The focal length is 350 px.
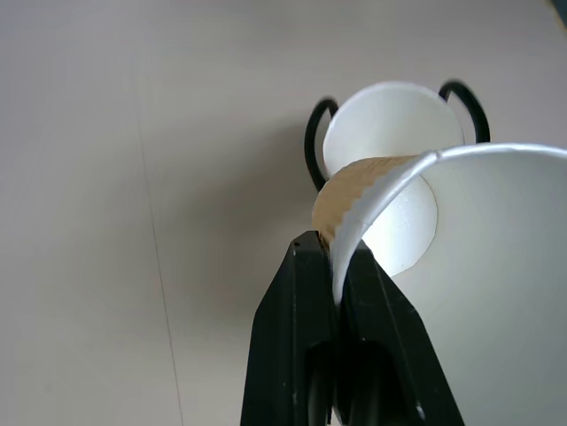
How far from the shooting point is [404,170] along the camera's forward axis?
6.6 centimetres

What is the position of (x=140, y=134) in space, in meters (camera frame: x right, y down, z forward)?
(-0.157, -0.088, 0.384)

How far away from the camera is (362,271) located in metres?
0.068

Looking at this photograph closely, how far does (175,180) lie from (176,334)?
151 millimetres

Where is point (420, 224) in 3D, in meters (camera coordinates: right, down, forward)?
(0.061, 0.004, 0.157)

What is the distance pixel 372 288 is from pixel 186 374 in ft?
1.016

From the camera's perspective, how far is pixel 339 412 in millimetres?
66

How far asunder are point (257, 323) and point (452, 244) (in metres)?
0.111

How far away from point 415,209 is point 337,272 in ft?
0.338

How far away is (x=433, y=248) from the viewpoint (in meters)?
0.152

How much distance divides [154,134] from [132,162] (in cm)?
3.9

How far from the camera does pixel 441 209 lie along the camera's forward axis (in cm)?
15.1

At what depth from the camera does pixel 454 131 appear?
197mm

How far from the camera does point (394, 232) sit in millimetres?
158

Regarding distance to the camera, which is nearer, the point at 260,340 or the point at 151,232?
the point at 260,340

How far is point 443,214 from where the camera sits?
0.150 metres

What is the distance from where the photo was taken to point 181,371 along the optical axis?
0.325m

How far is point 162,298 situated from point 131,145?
0.172 meters

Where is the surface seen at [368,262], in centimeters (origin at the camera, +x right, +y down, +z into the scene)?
(1.7, 0.9, 7.0)
